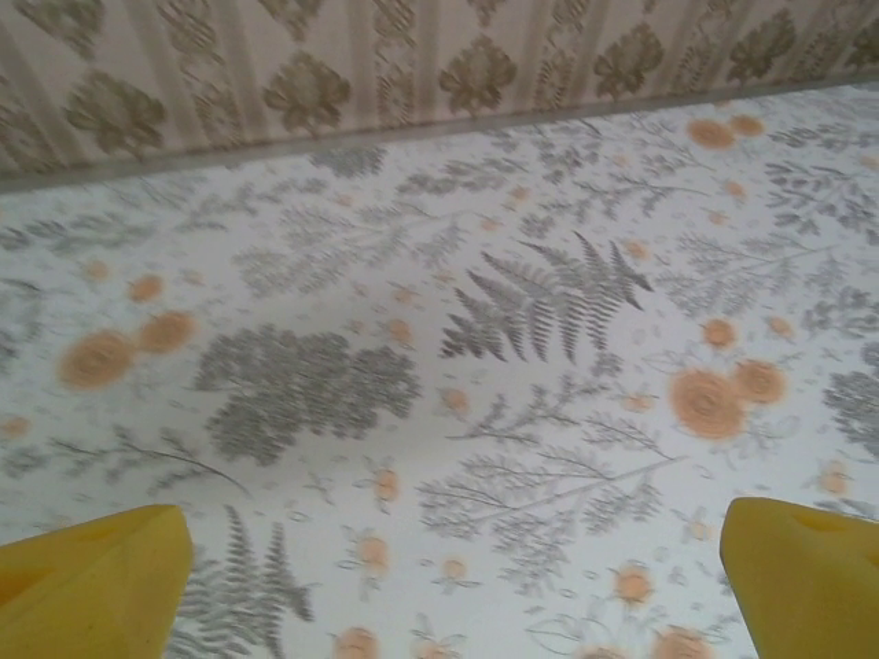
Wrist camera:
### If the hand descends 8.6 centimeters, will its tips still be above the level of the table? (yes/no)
Yes

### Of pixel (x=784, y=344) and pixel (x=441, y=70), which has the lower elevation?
Pixel (x=784, y=344)

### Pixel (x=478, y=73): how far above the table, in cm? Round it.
About 3 centimeters

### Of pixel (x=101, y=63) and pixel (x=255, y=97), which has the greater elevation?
Pixel (x=101, y=63)

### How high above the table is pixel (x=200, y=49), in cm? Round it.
About 7 centimeters

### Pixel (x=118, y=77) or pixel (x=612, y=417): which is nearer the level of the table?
Pixel (x=612, y=417)

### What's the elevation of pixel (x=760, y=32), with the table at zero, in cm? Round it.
About 4 centimeters

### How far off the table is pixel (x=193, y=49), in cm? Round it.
About 7 centimeters

